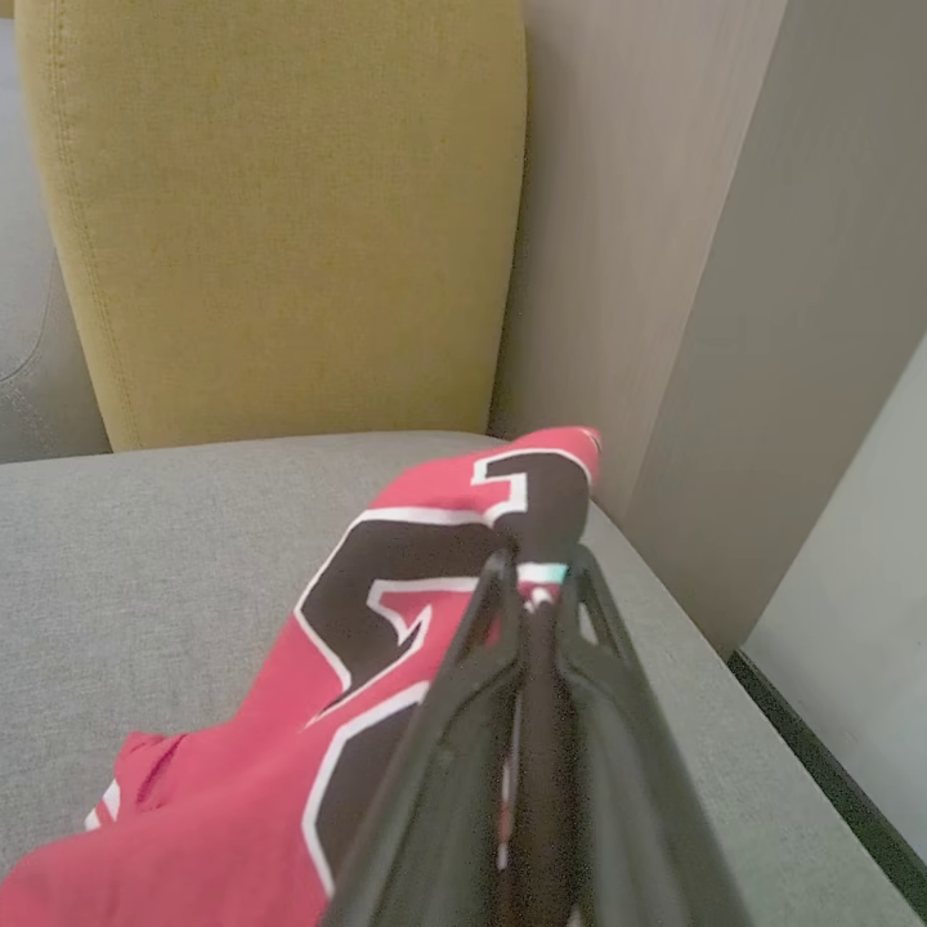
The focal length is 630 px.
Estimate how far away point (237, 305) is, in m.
0.40
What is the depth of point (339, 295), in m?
0.42
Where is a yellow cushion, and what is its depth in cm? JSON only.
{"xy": [282, 137], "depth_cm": 35.4}
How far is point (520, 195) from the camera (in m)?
0.47
